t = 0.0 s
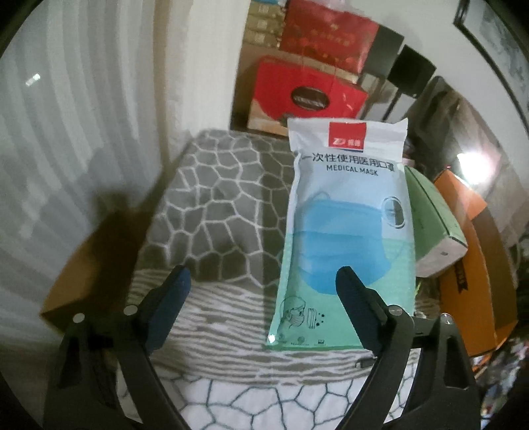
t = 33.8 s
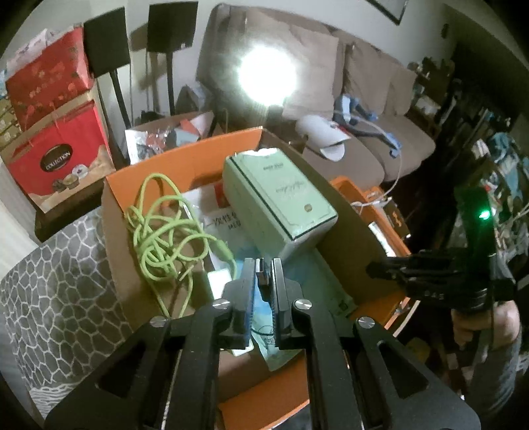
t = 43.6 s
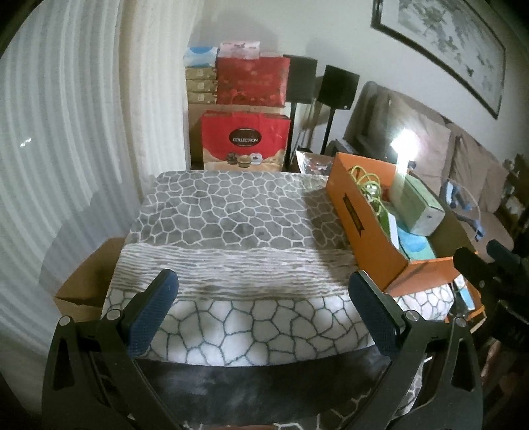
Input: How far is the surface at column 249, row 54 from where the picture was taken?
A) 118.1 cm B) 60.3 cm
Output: B) 60.3 cm
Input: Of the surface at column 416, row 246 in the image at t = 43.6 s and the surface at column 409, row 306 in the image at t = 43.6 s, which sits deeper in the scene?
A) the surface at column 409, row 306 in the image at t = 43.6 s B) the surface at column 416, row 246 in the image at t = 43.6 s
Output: B) the surface at column 416, row 246 in the image at t = 43.6 s
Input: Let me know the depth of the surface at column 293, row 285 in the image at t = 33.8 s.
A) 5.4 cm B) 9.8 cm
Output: B) 9.8 cm
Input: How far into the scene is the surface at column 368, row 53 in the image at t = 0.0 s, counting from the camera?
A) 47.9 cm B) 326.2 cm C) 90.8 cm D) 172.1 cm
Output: A) 47.9 cm
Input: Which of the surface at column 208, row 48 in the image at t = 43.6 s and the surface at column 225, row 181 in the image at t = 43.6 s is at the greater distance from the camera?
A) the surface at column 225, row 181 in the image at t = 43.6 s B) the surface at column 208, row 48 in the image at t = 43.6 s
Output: B) the surface at column 208, row 48 in the image at t = 43.6 s
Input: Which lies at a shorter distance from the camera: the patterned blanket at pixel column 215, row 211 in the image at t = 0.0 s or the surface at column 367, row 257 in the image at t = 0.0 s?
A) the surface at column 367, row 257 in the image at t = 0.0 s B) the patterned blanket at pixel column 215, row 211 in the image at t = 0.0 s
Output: A) the surface at column 367, row 257 in the image at t = 0.0 s
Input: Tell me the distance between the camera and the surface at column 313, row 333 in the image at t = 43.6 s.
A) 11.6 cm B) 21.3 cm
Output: B) 21.3 cm
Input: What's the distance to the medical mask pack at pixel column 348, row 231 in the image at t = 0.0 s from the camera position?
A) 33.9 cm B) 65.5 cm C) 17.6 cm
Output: C) 17.6 cm
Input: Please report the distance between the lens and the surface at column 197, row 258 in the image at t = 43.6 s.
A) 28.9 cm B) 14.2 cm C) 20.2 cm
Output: A) 28.9 cm
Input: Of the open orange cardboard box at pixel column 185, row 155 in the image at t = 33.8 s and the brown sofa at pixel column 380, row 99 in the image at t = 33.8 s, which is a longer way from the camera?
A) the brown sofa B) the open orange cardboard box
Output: A) the brown sofa
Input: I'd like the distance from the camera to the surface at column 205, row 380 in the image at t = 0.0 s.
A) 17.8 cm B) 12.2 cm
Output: B) 12.2 cm
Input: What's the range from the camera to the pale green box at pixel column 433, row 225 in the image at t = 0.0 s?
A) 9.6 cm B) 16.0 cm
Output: B) 16.0 cm
